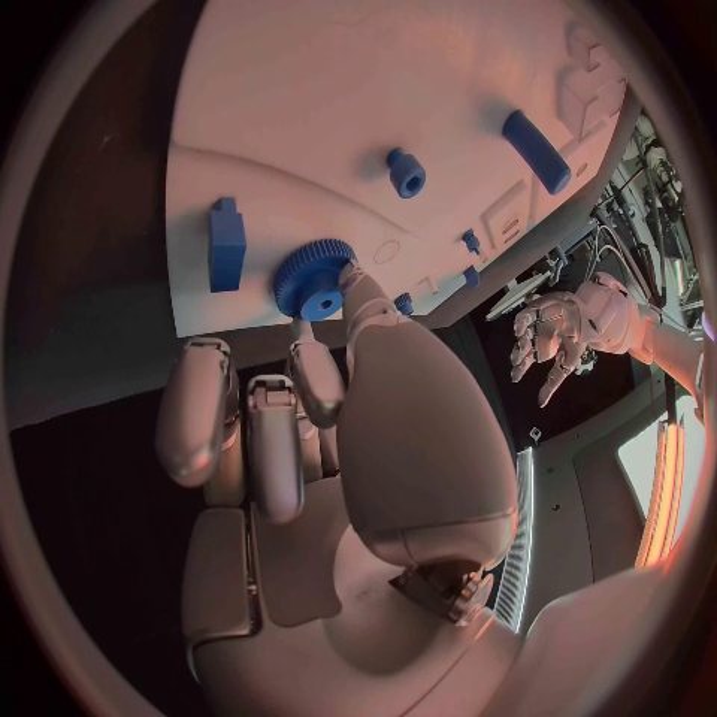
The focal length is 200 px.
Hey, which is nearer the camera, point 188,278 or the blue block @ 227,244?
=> the blue block @ 227,244
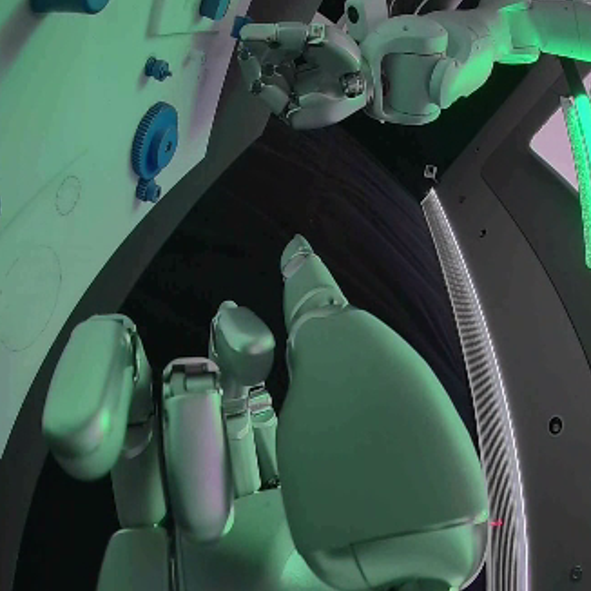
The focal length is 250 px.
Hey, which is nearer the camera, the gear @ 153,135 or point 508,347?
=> the gear @ 153,135
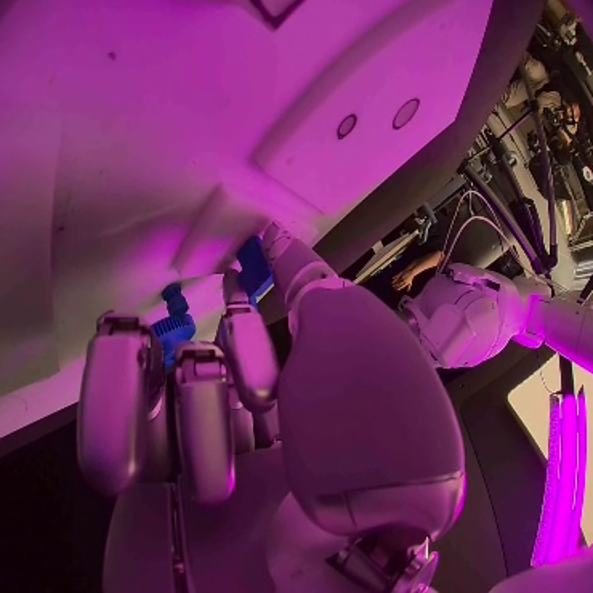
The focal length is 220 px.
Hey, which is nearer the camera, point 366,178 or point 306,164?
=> point 306,164
